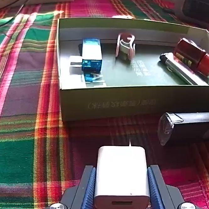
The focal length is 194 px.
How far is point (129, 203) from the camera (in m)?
0.106
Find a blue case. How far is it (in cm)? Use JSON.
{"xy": [91, 55], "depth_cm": 19.9}
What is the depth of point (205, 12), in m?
0.368
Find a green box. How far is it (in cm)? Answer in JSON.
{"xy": [152, 100], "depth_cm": 16.2}
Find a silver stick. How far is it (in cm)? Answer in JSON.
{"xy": [183, 71], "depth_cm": 22.0}
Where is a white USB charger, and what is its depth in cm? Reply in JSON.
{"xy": [122, 177], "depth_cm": 10.8}
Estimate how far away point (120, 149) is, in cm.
12.2
